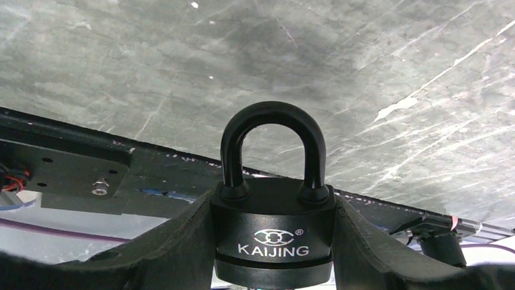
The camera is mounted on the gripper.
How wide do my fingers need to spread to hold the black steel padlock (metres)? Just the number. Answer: 0.053
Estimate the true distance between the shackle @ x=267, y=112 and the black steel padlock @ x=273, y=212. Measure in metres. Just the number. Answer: 0.040
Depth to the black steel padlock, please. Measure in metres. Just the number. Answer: 0.123
